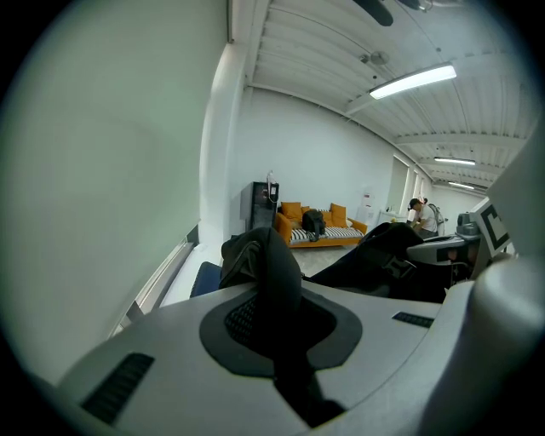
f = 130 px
[request] Does the surface at 256,159 fall at a range of less than 100 cm from the camera?
[reply] No
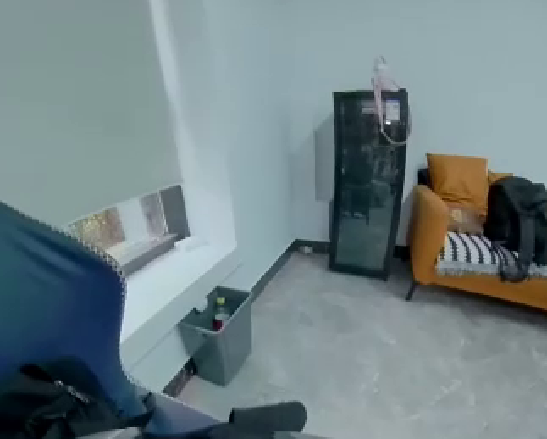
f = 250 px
[request] Does the dark cabinet at 366,183 fall at a range of less than 360 cm from the camera?
[reply] Yes
